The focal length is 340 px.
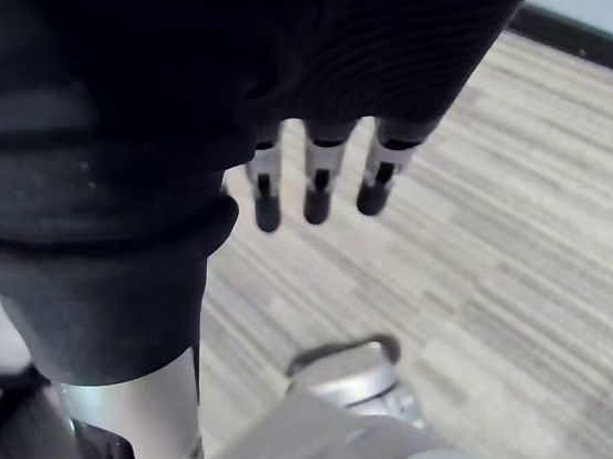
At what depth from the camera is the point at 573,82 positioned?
62.9 centimetres

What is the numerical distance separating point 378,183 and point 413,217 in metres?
0.471

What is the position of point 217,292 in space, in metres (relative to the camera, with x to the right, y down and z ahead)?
(-0.176, 0.126, 0.650)

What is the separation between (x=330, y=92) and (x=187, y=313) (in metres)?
0.060

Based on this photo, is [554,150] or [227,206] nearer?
[227,206]

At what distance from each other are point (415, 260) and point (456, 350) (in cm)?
15.4

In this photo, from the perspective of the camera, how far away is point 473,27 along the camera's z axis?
0.067m

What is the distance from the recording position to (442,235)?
58.4 cm

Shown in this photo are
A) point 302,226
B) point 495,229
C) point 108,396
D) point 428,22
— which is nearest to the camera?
point 428,22

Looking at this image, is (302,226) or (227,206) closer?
(227,206)

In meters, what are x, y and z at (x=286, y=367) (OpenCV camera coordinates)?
(-0.034, 0.239, 0.564)

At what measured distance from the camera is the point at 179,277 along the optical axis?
0.065 metres

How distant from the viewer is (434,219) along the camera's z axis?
598 mm

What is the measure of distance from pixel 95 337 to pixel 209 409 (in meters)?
0.594

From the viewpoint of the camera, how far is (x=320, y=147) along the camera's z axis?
0.142m

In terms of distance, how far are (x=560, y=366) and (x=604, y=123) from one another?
0.411 m

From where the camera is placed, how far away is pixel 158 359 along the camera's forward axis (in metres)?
0.083

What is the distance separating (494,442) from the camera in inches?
17.87

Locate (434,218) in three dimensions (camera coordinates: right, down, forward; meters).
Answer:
(0.223, -0.018, 0.599)

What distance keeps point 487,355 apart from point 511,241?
0.186 metres

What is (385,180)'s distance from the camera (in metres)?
0.164

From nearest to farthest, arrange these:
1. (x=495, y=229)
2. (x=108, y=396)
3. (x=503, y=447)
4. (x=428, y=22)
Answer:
(x=428, y=22), (x=108, y=396), (x=503, y=447), (x=495, y=229)

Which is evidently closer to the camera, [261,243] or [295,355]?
[295,355]
